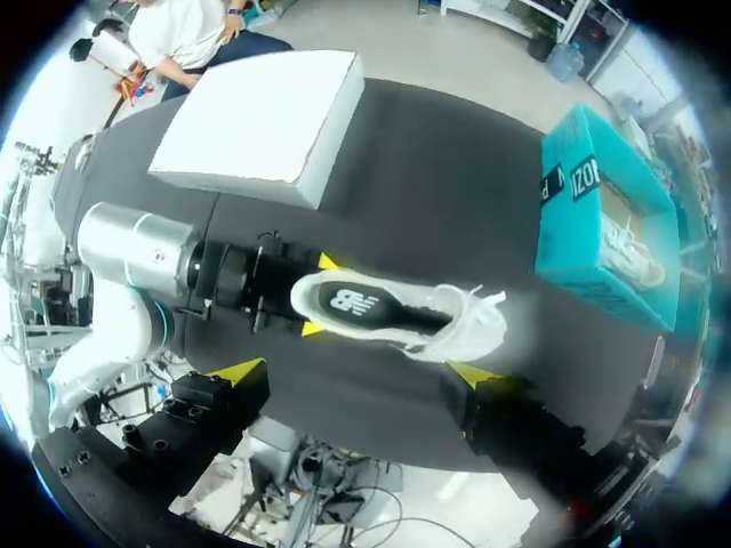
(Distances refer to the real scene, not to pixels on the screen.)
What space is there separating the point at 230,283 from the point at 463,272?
31.3cm

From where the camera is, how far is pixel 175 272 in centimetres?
21.4

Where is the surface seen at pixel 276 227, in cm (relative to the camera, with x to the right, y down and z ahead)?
(-13.5, -8.2, 38.2)

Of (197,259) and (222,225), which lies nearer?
(197,259)

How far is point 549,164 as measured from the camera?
0.294m

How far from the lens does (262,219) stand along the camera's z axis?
1.267 ft

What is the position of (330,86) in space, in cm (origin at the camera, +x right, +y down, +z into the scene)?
(-4.1, -29.0, 28.1)

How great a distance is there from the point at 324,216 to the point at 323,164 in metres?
0.082

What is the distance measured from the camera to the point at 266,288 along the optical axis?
0.287 metres

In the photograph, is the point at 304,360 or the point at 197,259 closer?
the point at 197,259

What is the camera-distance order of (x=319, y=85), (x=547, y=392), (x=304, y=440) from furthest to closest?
(x=304, y=440)
(x=547, y=392)
(x=319, y=85)

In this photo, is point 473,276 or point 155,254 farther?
point 473,276

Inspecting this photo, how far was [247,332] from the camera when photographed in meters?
0.385

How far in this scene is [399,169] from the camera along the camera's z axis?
36.0 cm

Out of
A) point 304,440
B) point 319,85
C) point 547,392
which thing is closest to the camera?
point 319,85

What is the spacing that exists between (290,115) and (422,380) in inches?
17.71

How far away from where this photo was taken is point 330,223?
37.1 centimetres

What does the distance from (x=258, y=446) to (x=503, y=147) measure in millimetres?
1347

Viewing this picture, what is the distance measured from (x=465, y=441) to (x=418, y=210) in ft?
1.363

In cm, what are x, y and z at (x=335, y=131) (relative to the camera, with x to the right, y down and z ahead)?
(-3.6, -22.8, 32.9)

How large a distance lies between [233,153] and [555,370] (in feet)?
2.182

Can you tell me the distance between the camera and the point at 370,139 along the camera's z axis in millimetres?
367

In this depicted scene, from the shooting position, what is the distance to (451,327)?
0.258 metres
